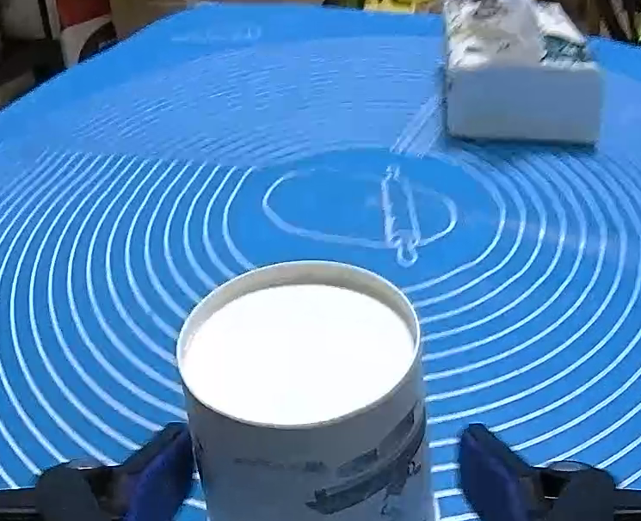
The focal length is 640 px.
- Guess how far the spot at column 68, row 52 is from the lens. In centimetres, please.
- 114.1 centimetres.
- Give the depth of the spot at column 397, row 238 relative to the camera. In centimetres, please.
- 28.2 centimetres.
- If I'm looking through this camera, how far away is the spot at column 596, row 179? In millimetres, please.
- 315 millimetres.
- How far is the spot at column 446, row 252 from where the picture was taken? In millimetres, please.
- 271 millimetres.
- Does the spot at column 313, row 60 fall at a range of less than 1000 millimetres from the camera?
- Yes.
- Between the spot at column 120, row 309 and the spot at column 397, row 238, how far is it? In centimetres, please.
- 12.4 centimetres.
